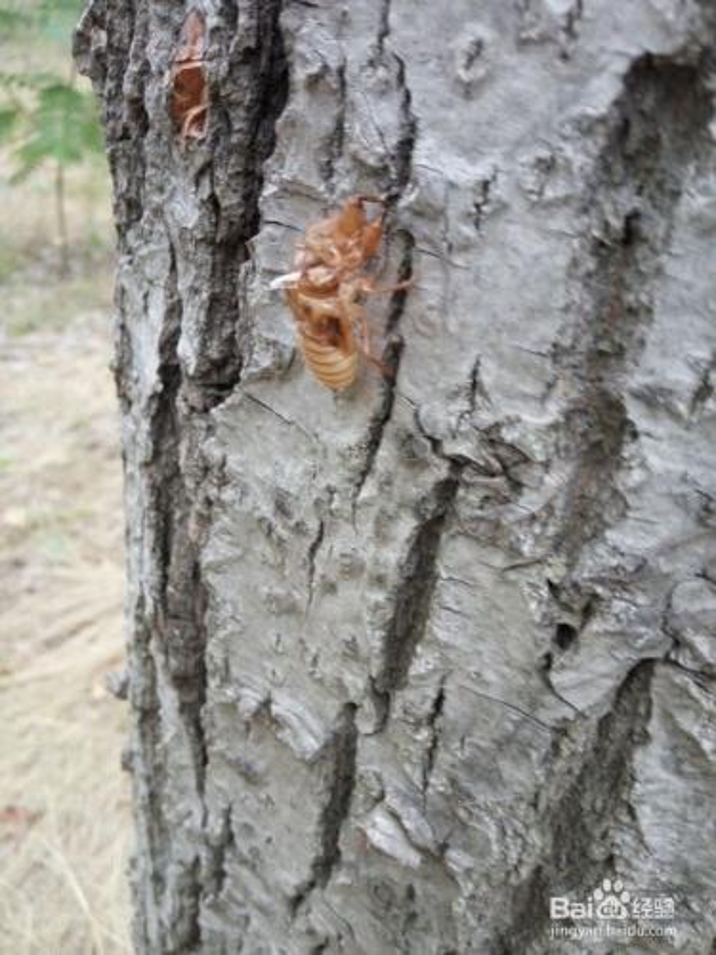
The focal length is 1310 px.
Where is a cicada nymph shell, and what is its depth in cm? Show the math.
Pixel: (189, 81)
Edges: (186, 144), (193, 10)
Apparent span = √((193 − 186)² + (144 − 10)²) = 134 px
Physical span ≈ 2.4 cm
Distance from the camera = focal length × physical span / apparent span = 1310 × 2.4 / 134 = 23.5 cm
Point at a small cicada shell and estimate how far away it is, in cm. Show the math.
Pixel: (336, 291)
Edges: (327, 386), (350, 197)
Apparent span = √((350 − 327)² + (386 − 197)²) = 190 px
Physical span ≈ 3.3 cm
Distance from the camera = focal length × physical span / apparent span = 1310 × 3.3 / 190 = 22.8 cm
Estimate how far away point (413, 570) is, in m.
0.24
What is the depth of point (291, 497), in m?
0.25
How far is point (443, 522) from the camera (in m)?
0.23
